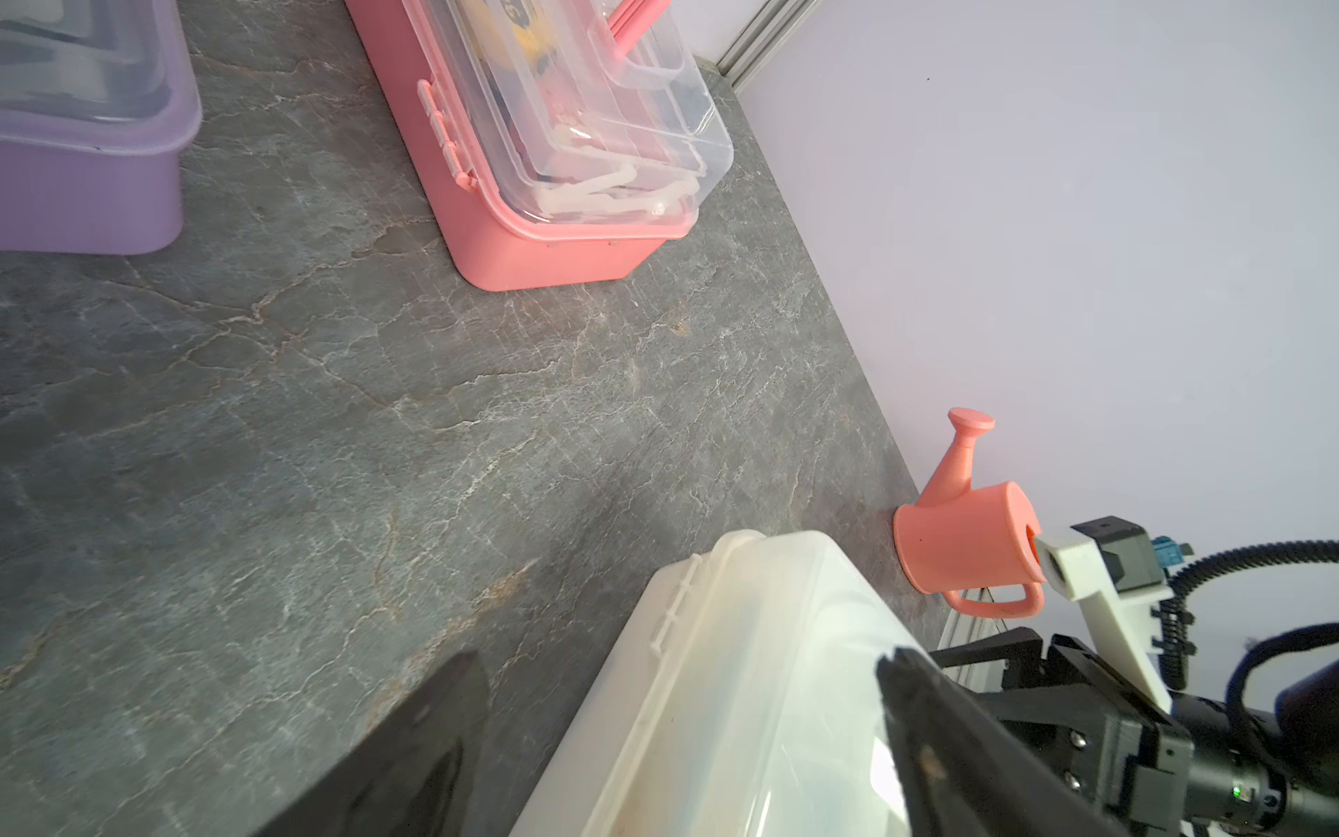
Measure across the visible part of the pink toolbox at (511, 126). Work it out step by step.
Actual size ≈ 17.1 cm
Endpoints: (415, 167), (688, 53)
Size in pixels = √((688 - 415)² + (167 - 53)²) = 296 px
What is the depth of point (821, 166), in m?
0.635
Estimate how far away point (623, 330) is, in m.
0.359
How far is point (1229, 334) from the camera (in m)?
0.468
